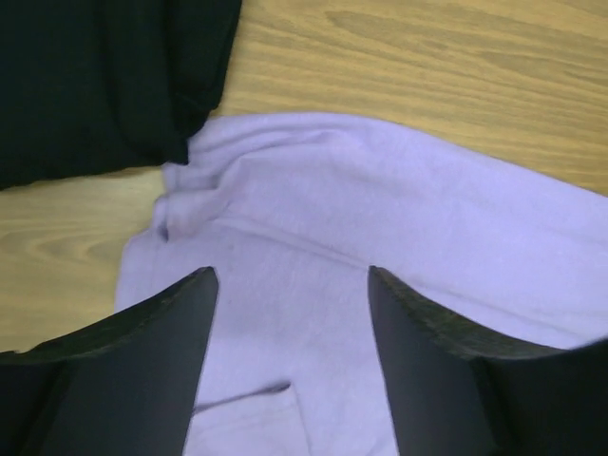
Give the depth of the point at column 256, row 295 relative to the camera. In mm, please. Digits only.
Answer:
254
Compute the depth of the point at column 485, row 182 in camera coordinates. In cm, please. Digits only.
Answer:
27.5
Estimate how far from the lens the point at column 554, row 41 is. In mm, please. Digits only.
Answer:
273
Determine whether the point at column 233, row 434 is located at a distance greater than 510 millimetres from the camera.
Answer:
no
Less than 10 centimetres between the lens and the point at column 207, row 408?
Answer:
no
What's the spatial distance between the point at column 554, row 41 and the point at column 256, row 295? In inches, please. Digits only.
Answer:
11.3
